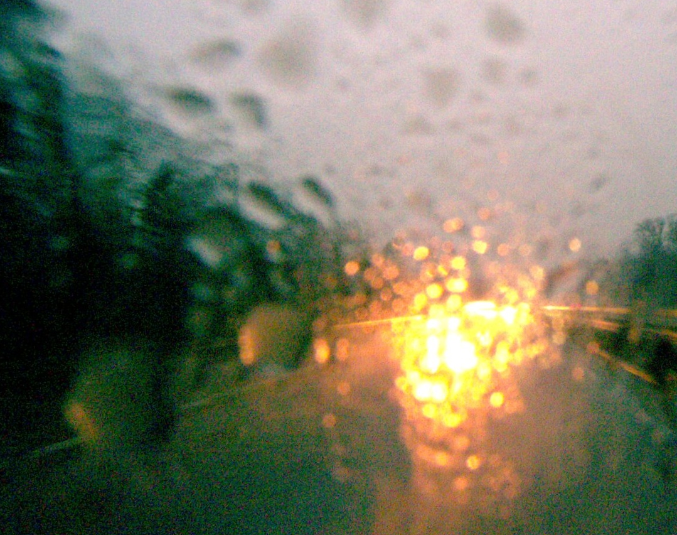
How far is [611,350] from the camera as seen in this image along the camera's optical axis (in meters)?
15.8

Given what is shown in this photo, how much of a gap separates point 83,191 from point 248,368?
2876cm

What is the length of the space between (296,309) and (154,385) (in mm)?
32203

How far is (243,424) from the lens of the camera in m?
9.26

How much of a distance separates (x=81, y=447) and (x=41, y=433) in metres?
1.81

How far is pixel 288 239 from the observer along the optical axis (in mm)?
47812

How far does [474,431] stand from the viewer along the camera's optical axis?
6838mm

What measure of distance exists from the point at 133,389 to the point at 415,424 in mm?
9245

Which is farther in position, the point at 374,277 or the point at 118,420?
the point at 374,277

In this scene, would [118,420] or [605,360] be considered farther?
[605,360]

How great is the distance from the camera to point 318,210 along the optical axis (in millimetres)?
71684

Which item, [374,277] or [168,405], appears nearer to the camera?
[168,405]

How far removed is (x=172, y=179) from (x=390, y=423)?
1558 inches

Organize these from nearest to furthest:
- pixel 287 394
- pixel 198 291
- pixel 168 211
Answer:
pixel 287 394, pixel 168 211, pixel 198 291

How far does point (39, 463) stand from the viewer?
7.90 meters

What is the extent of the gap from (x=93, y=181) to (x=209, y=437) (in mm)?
37513

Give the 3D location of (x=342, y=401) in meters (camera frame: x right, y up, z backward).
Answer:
(0.11, -2.40, -10.53)

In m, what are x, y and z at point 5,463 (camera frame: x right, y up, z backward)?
(-3.79, -2.37, -8.04)

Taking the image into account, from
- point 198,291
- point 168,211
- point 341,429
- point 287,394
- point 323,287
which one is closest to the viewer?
point 341,429

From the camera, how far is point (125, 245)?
4102 cm

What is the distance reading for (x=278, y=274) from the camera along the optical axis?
155 ft

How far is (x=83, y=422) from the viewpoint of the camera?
35.2 feet

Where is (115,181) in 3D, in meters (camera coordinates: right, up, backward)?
(-14.73, 5.79, -46.67)
